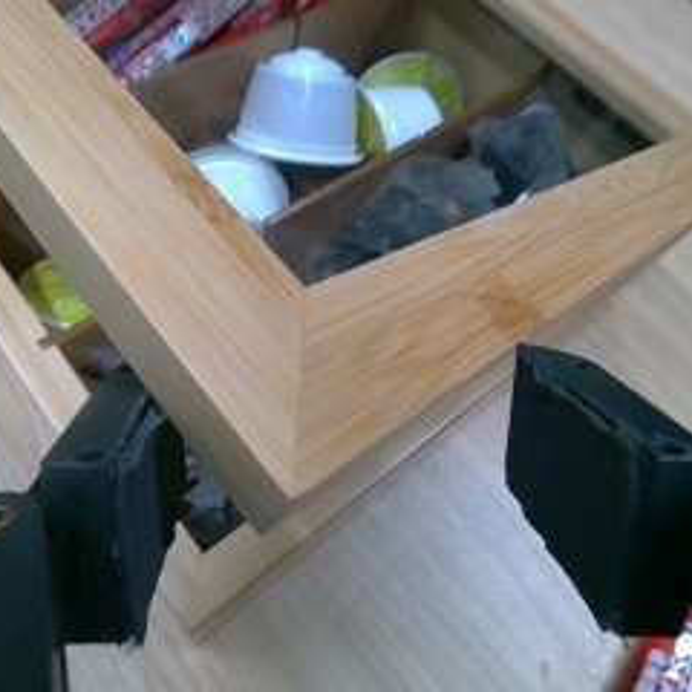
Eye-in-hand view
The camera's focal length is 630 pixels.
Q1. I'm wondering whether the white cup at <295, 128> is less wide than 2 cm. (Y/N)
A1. N.

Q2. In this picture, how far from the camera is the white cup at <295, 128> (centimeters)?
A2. 22.0 cm.

